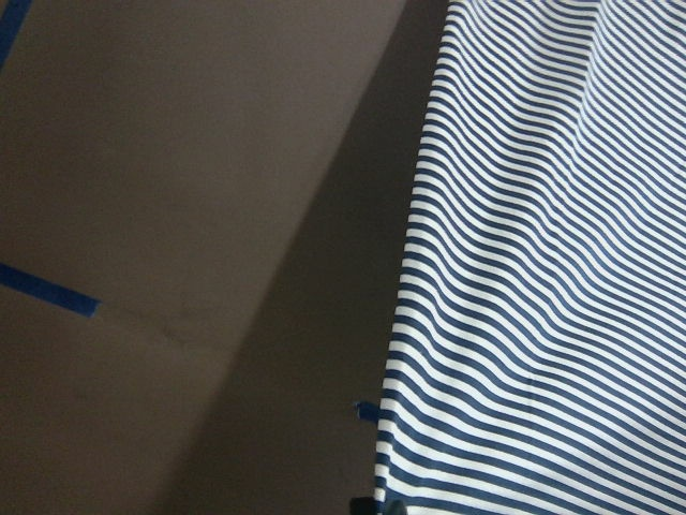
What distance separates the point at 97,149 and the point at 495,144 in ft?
0.664

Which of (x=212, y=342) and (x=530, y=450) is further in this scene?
(x=212, y=342)

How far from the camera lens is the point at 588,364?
0.237 meters

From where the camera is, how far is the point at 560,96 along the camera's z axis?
26.8 centimetres

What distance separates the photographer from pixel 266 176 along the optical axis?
265 millimetres

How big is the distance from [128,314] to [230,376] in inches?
2.42

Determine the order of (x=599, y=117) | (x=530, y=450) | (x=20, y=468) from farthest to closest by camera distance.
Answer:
1. (x=599, y=117)
2. (x=20, y=468)
3. (x=530, y=450)

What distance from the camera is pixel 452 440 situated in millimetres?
200

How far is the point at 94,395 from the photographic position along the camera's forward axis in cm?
25.4

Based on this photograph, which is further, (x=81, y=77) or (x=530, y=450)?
(x=81, y=77)

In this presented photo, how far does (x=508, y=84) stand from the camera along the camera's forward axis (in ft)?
0.870

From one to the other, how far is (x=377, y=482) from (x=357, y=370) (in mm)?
106

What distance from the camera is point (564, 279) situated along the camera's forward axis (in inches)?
9.60

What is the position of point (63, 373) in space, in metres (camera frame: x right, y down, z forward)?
(-0.142, 0.058, 0.252)

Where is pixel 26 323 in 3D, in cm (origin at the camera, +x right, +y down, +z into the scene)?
(-15.9, 3.2, 25.0)

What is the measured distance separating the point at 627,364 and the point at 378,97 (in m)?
0.186

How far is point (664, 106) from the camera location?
0.293 meters

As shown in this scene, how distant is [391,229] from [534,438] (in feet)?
0.408

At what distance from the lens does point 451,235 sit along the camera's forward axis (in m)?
0.221

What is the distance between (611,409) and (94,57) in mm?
307

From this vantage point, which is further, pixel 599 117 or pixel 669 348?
pixel 599 117

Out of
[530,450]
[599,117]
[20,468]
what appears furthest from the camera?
[599,117]

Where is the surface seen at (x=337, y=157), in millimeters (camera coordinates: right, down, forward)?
(-3, -56, 270)
